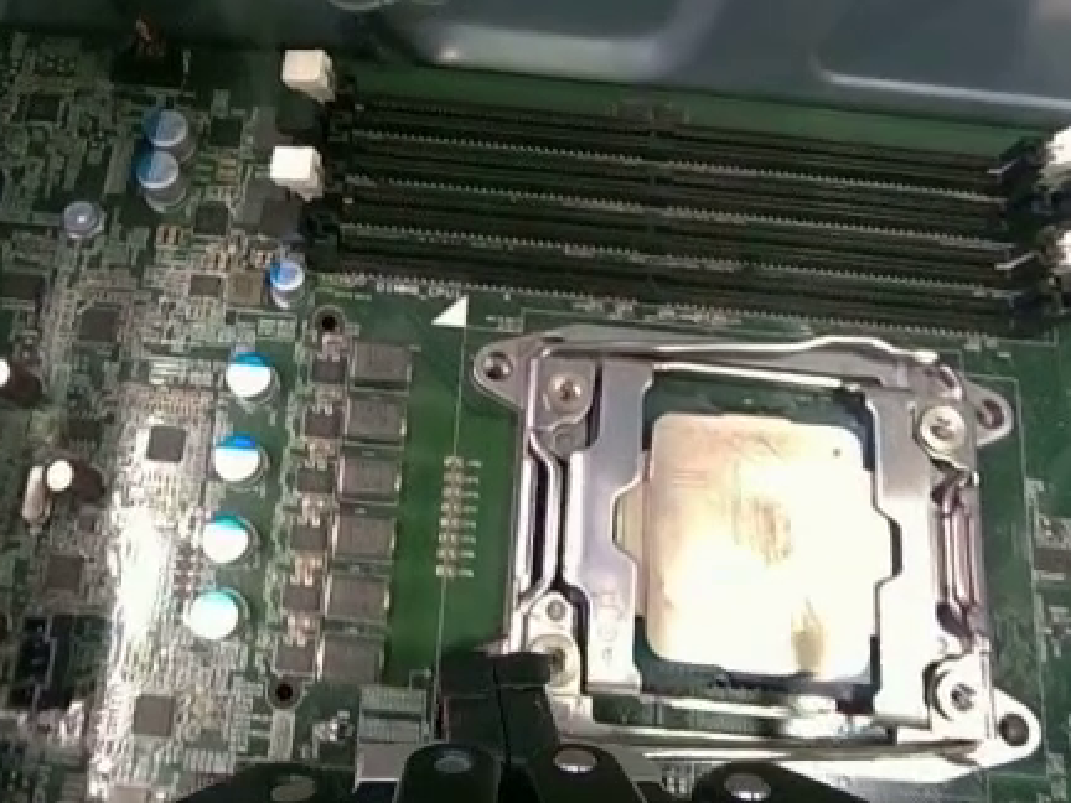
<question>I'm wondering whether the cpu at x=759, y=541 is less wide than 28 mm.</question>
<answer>no</answer>
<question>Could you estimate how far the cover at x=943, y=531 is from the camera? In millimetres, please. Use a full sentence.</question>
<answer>The distance between the lens and the cover at x=943, y=531 is 174 mm.</answer>
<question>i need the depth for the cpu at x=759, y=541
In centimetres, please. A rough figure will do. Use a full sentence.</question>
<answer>The camera is separated from the cpu at x=759, y=541 by 17 cm.</answer>
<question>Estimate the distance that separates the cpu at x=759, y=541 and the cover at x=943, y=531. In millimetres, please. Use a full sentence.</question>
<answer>The real-world distance between the cpu at x=759, y=541 and the cover at x=943, y=531 is approximately 35 mm.</answer>
